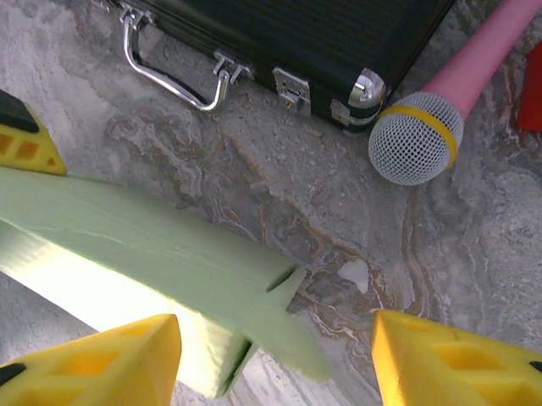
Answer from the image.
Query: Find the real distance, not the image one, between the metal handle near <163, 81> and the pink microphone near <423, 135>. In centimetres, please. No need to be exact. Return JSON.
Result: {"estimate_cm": 20}
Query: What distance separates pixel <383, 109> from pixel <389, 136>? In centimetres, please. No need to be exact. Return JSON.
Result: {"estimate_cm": 3}
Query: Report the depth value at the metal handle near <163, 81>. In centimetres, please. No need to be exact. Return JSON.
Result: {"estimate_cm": 26}
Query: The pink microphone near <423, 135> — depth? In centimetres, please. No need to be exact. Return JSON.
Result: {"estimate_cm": 18}
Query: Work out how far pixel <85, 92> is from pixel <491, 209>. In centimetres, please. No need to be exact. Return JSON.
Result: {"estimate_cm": 32}
